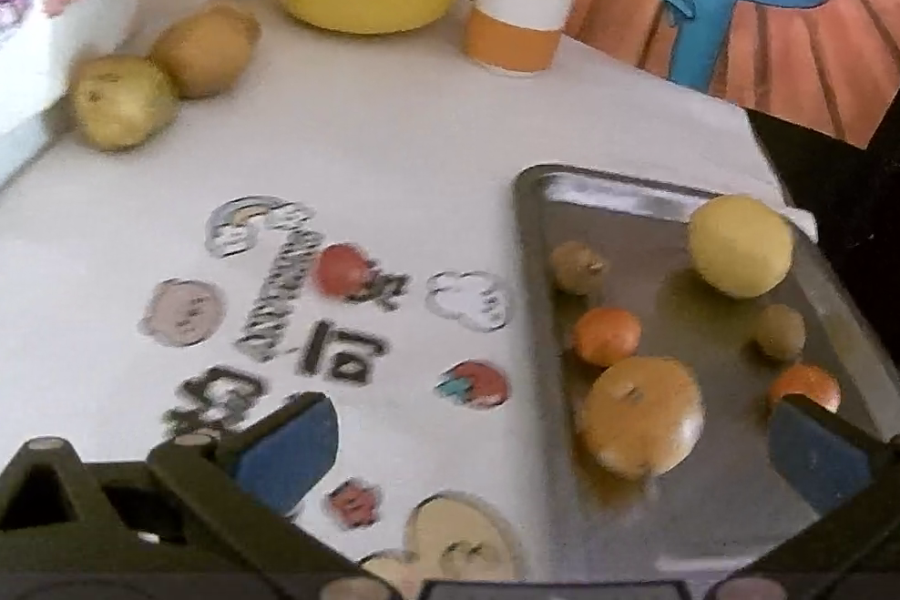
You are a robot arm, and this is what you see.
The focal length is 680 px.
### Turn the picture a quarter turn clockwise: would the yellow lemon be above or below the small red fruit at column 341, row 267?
Below

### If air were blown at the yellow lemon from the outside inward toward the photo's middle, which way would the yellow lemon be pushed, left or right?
Left

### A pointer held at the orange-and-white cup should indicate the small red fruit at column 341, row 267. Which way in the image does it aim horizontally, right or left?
Left

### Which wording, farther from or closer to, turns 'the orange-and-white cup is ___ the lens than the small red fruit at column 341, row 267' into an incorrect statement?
Closer to

